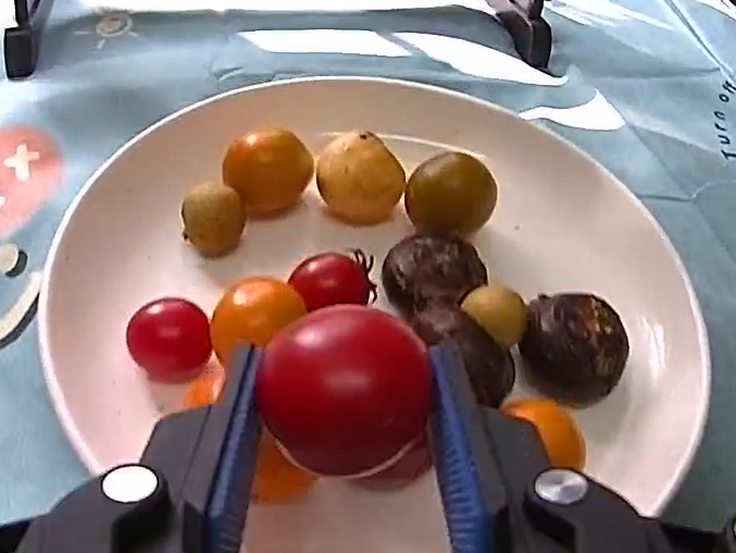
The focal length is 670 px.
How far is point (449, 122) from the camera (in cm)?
33.5
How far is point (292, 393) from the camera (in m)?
0.103
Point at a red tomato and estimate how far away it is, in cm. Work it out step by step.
Location: (345, 384)
Edges: (257, 390), (431, 390)
Size in pixels = 431 − 257 = 174 px
Real size ≈ 2.9 cm
Depth = focal length × real size ÷ size in pixels = 670 × 2.9 ÷ 174 = 11.2 cm
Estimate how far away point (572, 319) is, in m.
0.236
